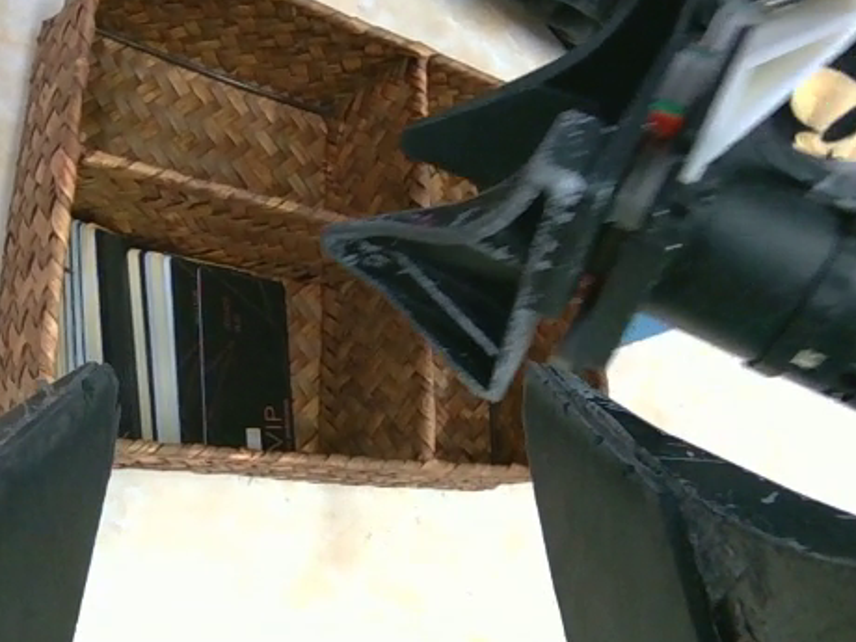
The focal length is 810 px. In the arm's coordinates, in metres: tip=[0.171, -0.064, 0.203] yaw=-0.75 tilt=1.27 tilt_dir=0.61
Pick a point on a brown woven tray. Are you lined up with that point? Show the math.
Brown woven tray: pixel (226, 103)
Going straight down, the gripper lands at: (37, 473)
Error right in the picture ≈ 0.069 m
Error up in the picture ≈ 0.180 m
Picture right, in the arm's axes = (cos(yaw), sin(yaw)) = (cos(-0.75), sin(-0.75)) = (0.732, -0.682)
Picture up, in the arm's axes = (-sin(yaw), cos(yaw)) = (0.682, 0.732)
Move = error right * picture right + error up * picture up = 0.069 * (0.732, -0.682) + 0.180 * (0.682, 0.732) = (0.173, 0.085) m
Target = tip + move = (0.171, -0.064) + (0.173, 0.085) = (0.344, 0.021) m
Length of the move = sqrt(0.173^2 + 0.085^2) = 0.193 m
Lined up (within 0.02 m)? 0.193 >= 0.02, so no
